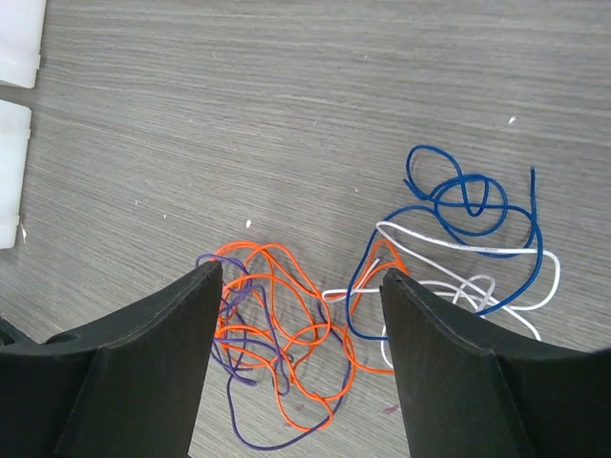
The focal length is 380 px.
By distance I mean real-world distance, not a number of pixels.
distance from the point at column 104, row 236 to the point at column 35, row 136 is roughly 143 mm
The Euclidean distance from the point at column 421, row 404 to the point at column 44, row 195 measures 404 mm.
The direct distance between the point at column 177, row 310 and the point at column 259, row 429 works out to 202 mm.
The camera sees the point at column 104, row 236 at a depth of 330 mm.
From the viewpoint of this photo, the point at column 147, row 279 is 307 mm away.
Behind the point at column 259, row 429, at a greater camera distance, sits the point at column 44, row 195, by 105 mm.
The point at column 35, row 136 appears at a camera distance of 372 mm.
